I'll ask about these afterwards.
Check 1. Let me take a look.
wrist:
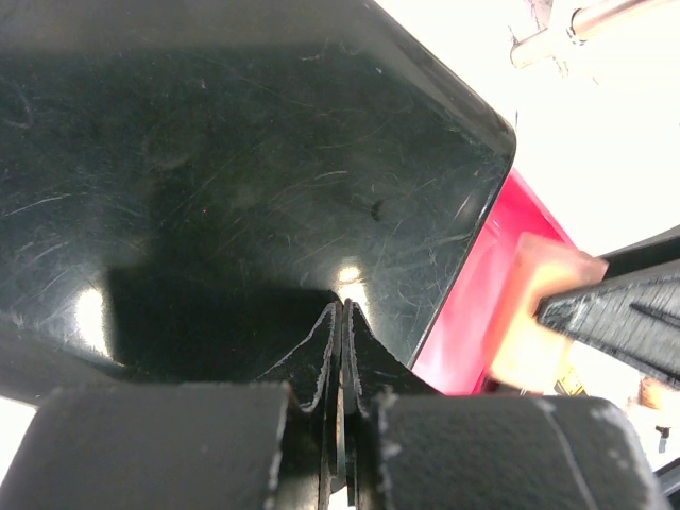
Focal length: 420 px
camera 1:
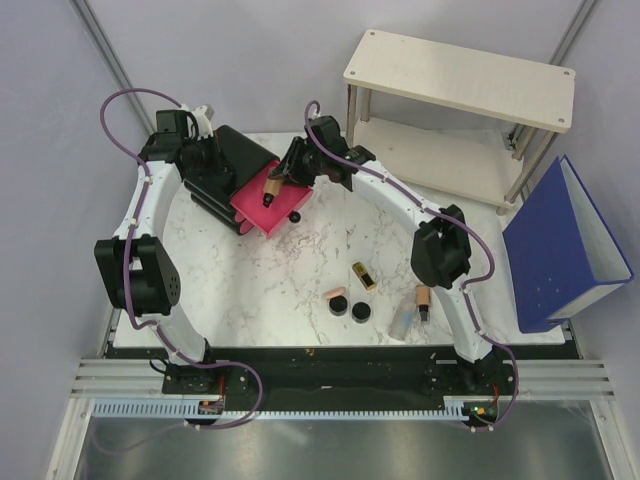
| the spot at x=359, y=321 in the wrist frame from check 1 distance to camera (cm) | 13 |
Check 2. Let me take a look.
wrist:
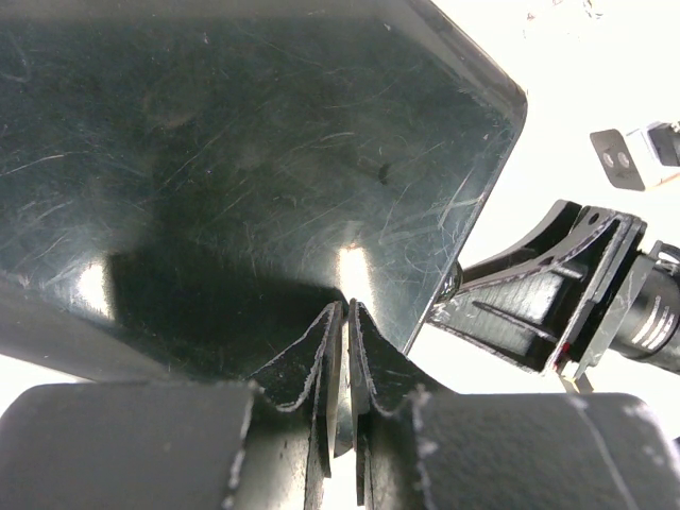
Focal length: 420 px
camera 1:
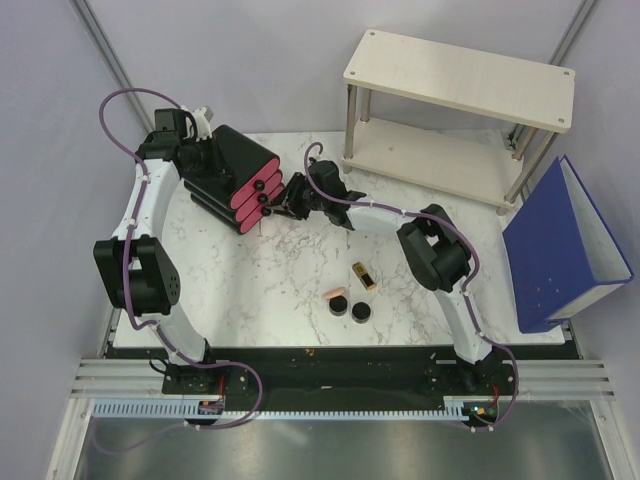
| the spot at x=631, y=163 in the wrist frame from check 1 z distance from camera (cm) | 48 |
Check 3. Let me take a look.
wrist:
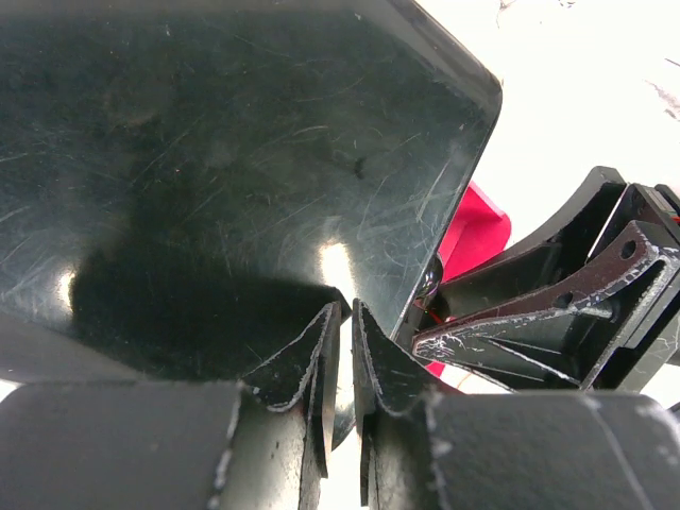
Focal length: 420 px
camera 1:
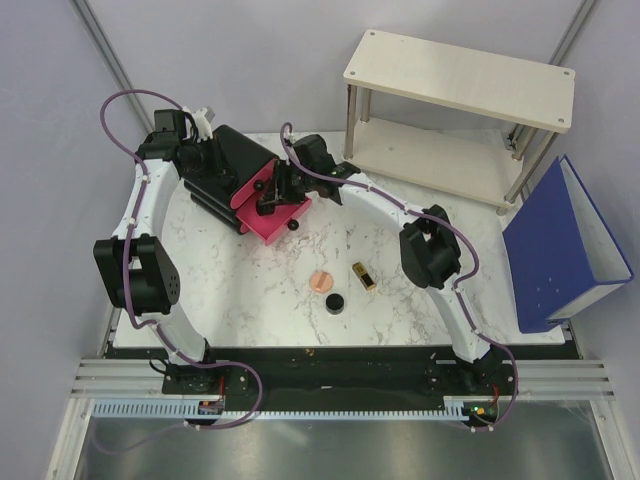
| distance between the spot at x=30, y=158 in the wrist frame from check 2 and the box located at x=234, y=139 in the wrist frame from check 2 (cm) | 6 |
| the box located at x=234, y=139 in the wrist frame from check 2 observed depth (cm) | 14 |
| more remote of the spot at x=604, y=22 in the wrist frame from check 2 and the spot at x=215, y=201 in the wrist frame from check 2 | spot at x=604, y=22 in the wrist frame from check 2 |
